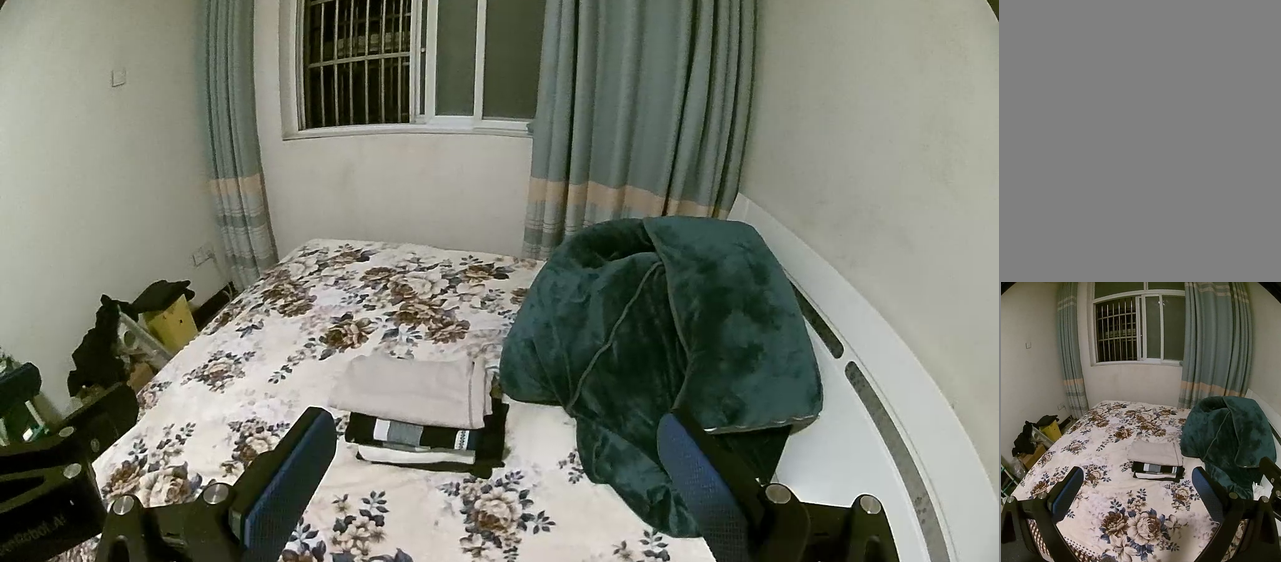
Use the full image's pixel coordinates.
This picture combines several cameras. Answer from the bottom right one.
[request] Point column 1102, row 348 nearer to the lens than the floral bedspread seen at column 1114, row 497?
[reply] No.
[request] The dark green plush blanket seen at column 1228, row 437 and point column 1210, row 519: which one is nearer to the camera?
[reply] point column 1210, row 519
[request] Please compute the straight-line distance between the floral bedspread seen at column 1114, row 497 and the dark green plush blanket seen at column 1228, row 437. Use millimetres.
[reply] 851
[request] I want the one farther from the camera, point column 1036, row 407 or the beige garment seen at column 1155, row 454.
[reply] point column 1036, row 407
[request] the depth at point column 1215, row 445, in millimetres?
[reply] 798
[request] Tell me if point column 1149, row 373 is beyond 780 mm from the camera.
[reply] Yes.
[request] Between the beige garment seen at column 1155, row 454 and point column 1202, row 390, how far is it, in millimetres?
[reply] 1121
